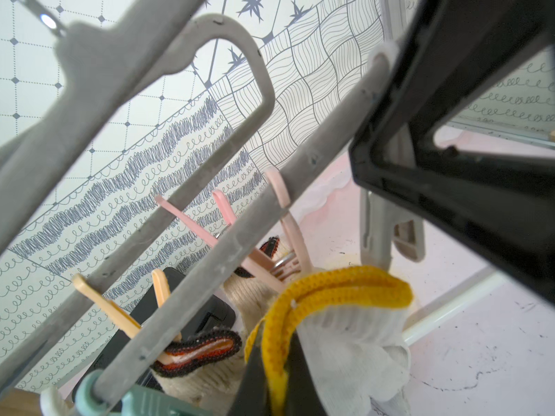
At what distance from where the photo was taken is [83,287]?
0.114m

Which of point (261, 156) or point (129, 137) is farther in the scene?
point (261, 156)

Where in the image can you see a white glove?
(350, 342)

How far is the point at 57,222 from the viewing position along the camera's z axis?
39.4cm

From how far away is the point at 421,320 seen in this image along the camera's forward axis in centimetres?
28.0

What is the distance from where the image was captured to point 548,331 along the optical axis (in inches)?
9.05

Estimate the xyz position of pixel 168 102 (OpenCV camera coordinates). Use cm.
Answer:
(-18.1, -16.6, 38.4)

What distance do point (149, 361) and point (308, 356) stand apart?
0.204 ft

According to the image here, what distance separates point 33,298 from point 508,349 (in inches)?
27.88

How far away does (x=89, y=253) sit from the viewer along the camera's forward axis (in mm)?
439

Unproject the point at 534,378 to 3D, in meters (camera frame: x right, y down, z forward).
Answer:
(0.232, 0.144, 0.217)

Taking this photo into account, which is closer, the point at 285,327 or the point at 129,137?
the point at 285,327

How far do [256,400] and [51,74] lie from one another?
0.452m

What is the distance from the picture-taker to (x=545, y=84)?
36.0cm

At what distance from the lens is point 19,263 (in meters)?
0.398

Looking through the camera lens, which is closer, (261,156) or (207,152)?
(207,152)

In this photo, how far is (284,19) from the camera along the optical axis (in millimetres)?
403

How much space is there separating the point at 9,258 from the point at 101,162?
217mm
